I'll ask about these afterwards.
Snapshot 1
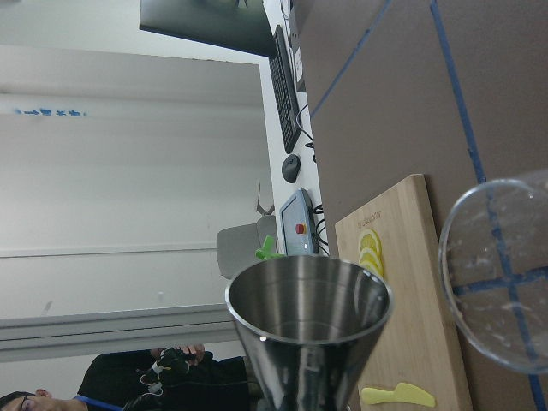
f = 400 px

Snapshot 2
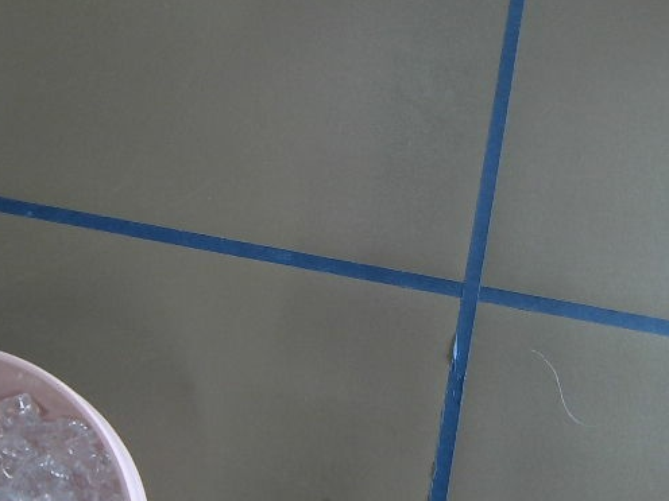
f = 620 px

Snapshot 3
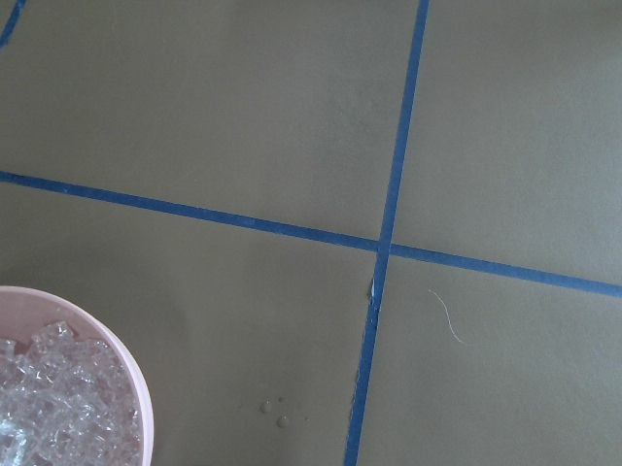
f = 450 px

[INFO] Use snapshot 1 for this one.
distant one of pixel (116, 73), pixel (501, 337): pixel (116, 73)
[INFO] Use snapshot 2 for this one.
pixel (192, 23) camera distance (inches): 17.8
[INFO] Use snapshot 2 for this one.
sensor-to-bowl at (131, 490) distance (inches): 11.0
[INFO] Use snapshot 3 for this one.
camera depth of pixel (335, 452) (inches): 13.9
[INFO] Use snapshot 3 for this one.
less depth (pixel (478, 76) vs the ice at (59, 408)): ice at (59, 408)
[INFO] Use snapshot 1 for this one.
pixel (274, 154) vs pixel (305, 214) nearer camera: pixel (305, 214)
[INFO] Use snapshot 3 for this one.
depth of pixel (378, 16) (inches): 17.7
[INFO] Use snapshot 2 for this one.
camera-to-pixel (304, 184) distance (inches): 16.3
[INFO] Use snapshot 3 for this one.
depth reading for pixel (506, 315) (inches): 14.9
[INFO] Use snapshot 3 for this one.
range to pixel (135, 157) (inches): 16.2
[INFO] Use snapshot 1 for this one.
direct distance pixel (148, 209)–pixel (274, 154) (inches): 55.7
